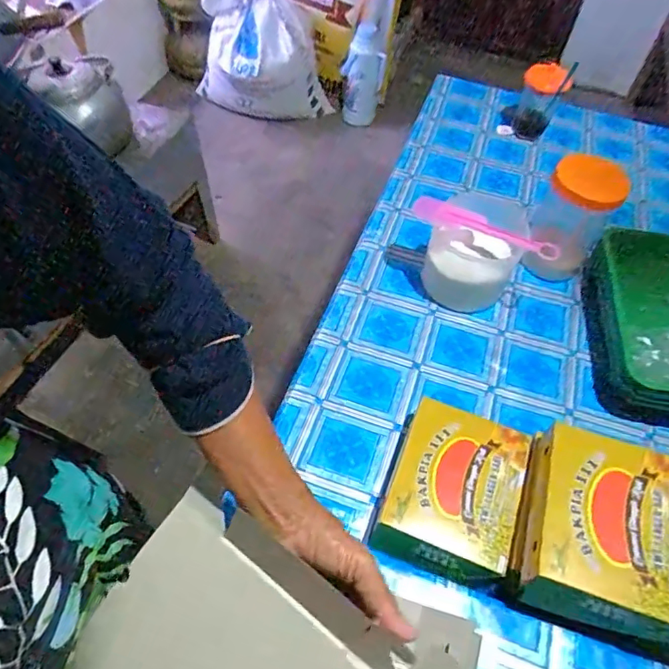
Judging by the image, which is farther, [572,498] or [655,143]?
[655,143]

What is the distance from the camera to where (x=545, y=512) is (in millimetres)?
487

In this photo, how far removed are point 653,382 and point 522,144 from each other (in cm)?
54.8

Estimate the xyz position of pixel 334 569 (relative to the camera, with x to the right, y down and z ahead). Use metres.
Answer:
(0.000, 0.174, 0.393)

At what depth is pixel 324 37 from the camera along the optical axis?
210.7 cm

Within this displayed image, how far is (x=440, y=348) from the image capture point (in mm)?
714

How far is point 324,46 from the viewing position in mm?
2134

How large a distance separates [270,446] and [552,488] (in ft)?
0.90

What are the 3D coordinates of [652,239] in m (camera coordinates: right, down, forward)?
(0.449, -0.134, 0.750)

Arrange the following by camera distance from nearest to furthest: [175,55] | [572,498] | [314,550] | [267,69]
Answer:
[314,550], [572,498], [267,69], [175,55]

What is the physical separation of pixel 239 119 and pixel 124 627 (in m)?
1.94

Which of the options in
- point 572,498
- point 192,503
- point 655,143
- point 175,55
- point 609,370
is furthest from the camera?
point 175,55

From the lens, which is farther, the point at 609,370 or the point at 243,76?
the point at 243,76

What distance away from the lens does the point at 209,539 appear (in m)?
0.44

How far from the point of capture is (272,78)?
1944 mm

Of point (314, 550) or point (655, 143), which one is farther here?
point (655, 143)

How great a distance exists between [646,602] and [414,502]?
0.21 meters

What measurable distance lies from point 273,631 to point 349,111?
7.287ft

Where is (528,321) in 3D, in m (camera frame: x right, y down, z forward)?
(0.276, -0.019, 0.757)

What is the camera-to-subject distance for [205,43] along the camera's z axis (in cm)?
204.3

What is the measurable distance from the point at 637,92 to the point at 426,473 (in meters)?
2.14

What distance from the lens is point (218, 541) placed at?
0.44m

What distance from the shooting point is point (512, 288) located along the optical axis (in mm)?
776
